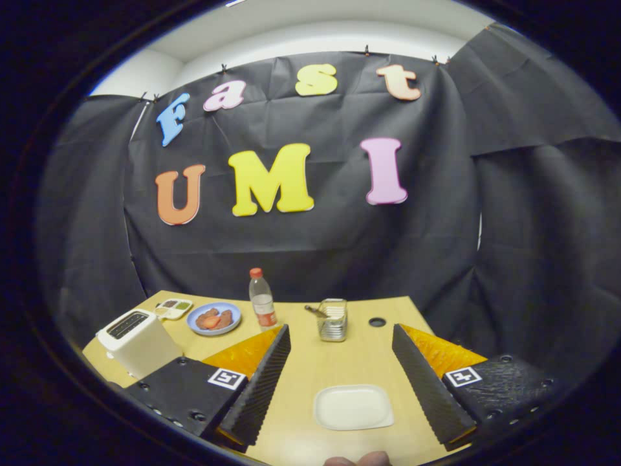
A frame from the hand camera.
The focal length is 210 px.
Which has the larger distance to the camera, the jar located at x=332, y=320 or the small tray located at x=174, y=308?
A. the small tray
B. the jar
A

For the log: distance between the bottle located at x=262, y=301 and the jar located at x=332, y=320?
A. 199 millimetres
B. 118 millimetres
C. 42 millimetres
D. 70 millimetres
A

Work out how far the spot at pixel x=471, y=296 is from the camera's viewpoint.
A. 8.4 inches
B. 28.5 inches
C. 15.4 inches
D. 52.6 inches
B

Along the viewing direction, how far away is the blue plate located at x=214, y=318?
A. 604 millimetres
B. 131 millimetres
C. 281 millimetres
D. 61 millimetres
A

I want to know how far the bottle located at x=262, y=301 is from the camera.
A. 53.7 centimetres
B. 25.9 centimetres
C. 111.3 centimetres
A

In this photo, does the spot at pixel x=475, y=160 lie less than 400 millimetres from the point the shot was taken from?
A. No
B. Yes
A

